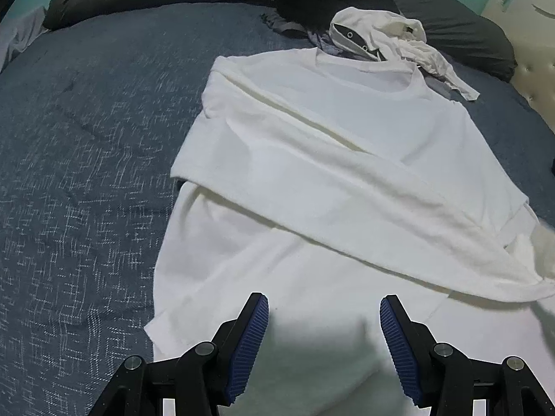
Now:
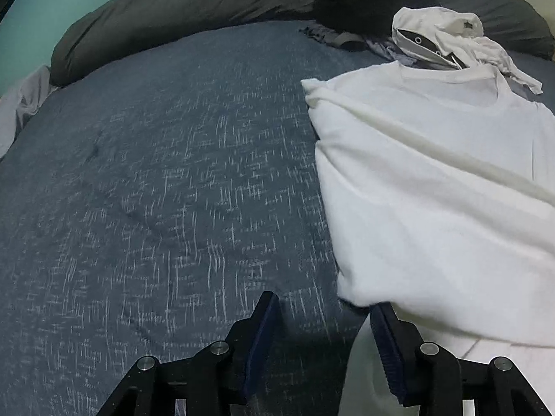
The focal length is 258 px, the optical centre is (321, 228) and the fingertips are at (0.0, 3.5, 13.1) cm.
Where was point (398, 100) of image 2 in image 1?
[298, 75]
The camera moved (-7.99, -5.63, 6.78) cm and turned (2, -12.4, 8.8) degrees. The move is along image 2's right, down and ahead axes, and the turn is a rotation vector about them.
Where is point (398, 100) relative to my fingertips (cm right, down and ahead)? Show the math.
Same point in image 1: (298, 75)
Lens distortion: too large to triangulate
Estimated depth ≈ 25.3 cm
Right of the camera ≈ 8.6 cm
Down from the camera ≈ -14.4 cm
Offset = (right, down, depth) − fingertips = (8.6, -14.4, 25.3) − (0.0, 3.5, 13.1) = (8.6, -17.9, 12.2) cm
Between the fingers? no
